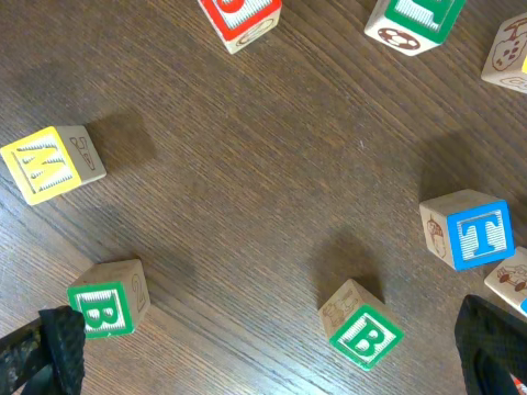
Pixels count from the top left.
Operator: gripper to the cube near (53, 160) move?? left right up down fwd back
I need it in inches. A rough figure will do. Don't use digits.
Robot: Left by four inches, up by one inch and forward by three inches.
Operator: Checking alignment with the green-faced block near (362, 333): does the arm go left or right?
Robot: Right.
Operator: In the tool frame, what's the up-or-down component of the offset to the red-printed block near (243, 18) from the tool axis? I need it in inches. A rough figure will do. Don't use digits.
Robot: Up by three inches.
Operator: Quick one: depth of the red-printed block near (243, 18)? I need it in inches. A rough figure will do. Don't use digits.
Robot: Six inches.
Operator: in gripper frame, up/down to the green-faced block near (362, 333)? I need it in inches. A rough figure will do. Don't use digits.
Robot: Down by three inches.
